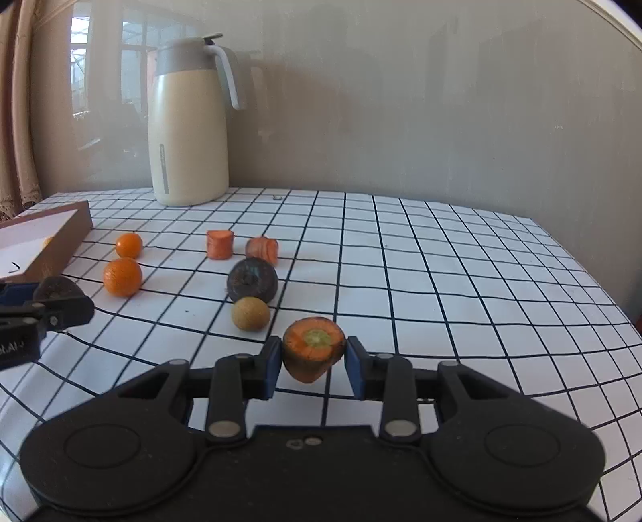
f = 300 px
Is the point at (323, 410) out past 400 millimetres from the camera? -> No.
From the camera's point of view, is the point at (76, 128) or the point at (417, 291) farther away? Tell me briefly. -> The point at (76, 128) is further.
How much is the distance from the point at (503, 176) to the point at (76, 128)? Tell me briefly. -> It's about 970 millimetres.
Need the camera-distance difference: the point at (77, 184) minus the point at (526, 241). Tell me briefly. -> Roughly 185 millimetres farther from the camera.
